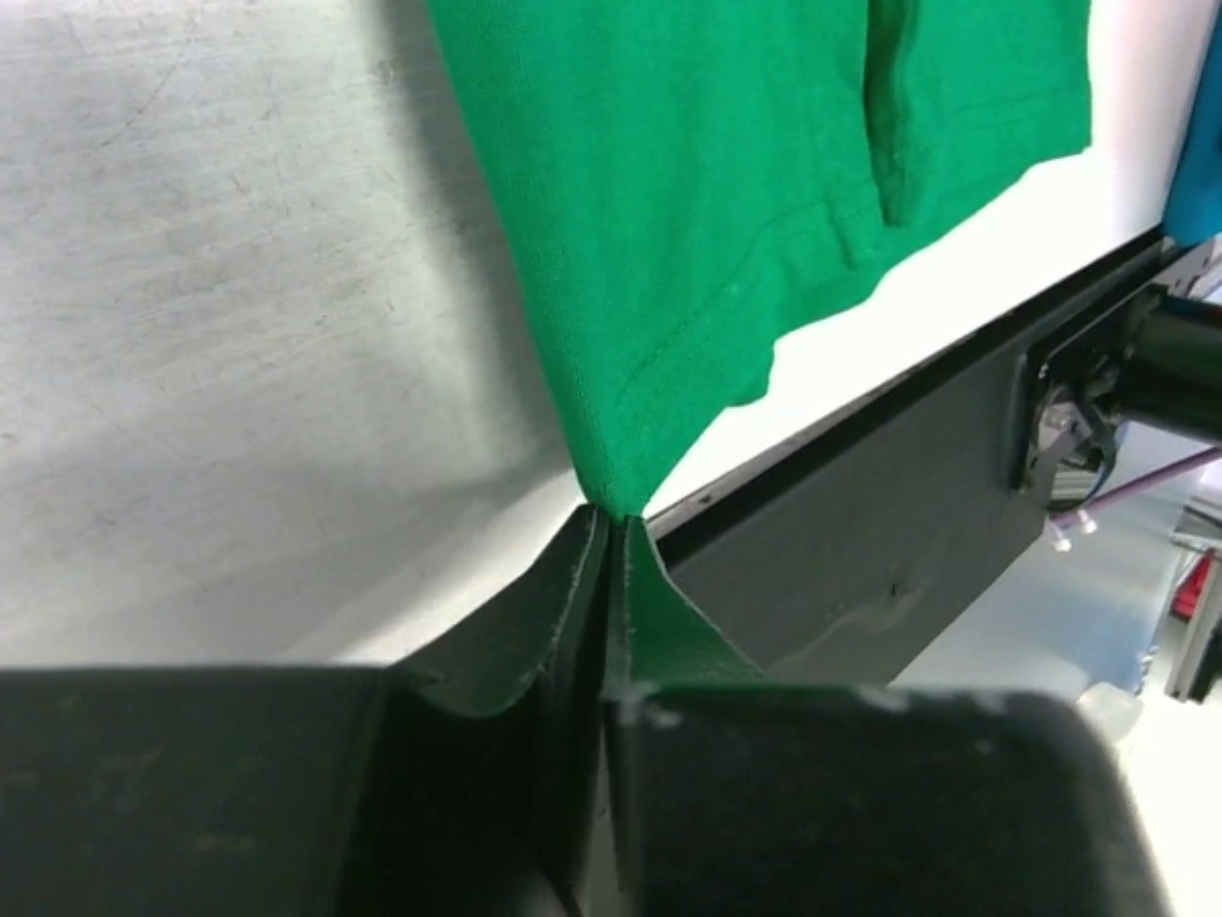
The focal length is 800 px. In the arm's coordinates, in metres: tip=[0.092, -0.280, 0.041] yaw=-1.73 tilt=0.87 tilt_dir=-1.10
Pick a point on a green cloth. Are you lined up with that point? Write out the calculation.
Green cloth: at (724, 129)
Going straight down, the gripper lands at: (524, 481)
Offset right in the picture ≈ 0.048 m
Offset up in the picture ≈ 0.067 m
Picture right, in the arm's axes = (cos(yaw), sin(yaw)) = (cos(-1.73), sin(-1.73)) = (-0.159, -0.987)
Picture up, in the arm's axes = (-sin(yaw), cos(yaw)) = (0.987, -0.159)
Move = offset right · picture right + offset up · picture up = 0.048 · (-0.159, -0.987) + 0.067 · (0.987, -0.159) = (0.058, -0.058) m
New position = tip + move = (0.092, -0.280) + (0.058, -0.058) = (0.150, -0.338) m
Distance to move = √(0.058² + (-0.058)²) = 0.082 m
Lined up (within 0.02 m)? 0.082 ≥ 0.02, so no
